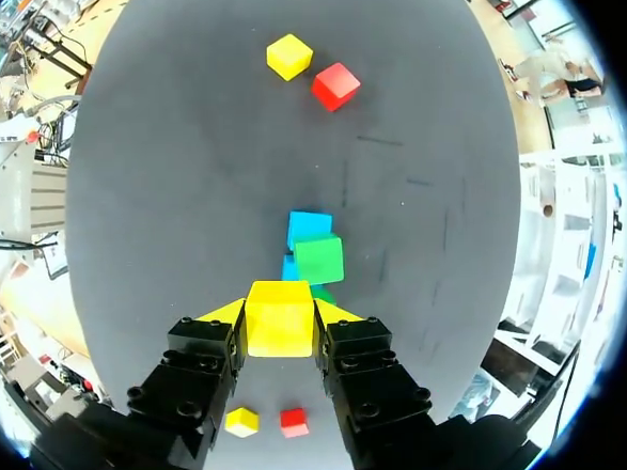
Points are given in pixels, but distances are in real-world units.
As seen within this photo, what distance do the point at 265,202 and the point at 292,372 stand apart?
18.5cm

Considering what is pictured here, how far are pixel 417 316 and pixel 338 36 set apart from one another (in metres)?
0.330

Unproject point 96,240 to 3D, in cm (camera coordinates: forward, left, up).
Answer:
(16.1, 23.3, -1.2)

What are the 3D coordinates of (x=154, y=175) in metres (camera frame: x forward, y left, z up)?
(0.167, 0.147, 0.054)

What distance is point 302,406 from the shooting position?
230mm

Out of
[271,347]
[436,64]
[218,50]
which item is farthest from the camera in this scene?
[436,64]

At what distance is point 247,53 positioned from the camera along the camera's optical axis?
0.164 metres

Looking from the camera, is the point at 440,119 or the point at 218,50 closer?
the point at 218,50

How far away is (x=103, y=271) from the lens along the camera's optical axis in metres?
0.166

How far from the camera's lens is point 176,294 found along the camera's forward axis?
0.186m

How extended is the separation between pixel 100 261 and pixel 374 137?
319 mm

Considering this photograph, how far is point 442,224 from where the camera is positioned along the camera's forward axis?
0.224m

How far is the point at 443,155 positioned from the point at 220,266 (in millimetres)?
261

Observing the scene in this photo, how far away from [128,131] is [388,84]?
0.278 meters

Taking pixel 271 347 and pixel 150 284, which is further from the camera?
pixel 150 284

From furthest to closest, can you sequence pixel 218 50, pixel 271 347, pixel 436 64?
1. pixel 436 64
2. pixel 218 50
3. pixel 271 347

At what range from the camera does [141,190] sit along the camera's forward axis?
0.166 meters

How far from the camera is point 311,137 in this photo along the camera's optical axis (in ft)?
0.618

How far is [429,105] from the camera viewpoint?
20.4 cm

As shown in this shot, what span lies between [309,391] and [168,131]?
32.3 centimetres

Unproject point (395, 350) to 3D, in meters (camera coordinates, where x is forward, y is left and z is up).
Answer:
(0.238, -0.103, -0.142)

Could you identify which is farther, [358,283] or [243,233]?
[358,283]

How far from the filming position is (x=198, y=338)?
0.200ft
